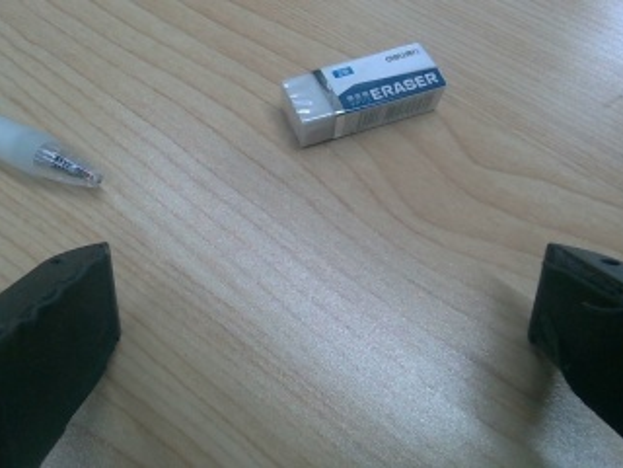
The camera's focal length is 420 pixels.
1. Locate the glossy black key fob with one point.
can't see any glossy black key fob
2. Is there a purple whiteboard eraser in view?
nope
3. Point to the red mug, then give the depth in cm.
no red mug in view
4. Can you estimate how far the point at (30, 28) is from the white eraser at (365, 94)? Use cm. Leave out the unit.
11.7
